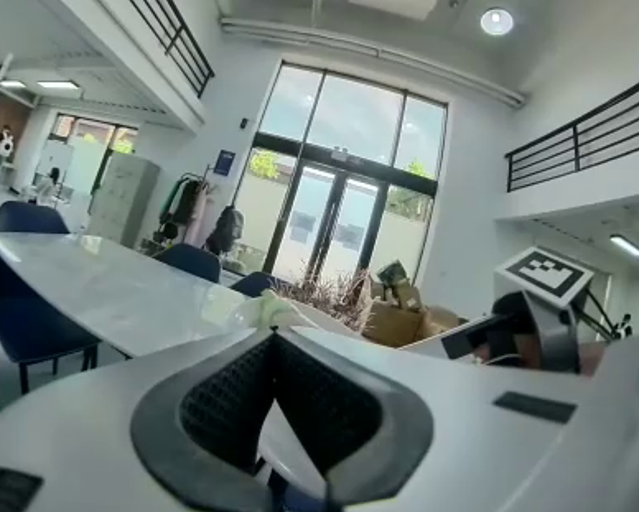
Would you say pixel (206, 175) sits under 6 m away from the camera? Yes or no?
Yes
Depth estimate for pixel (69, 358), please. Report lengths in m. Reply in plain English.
It's about 0.95 m away.
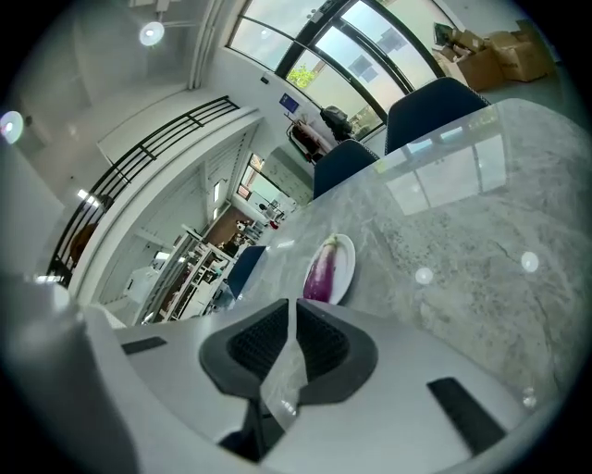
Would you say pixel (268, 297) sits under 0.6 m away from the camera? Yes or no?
Yes
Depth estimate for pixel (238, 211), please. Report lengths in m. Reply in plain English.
It's about 5.07 m away.
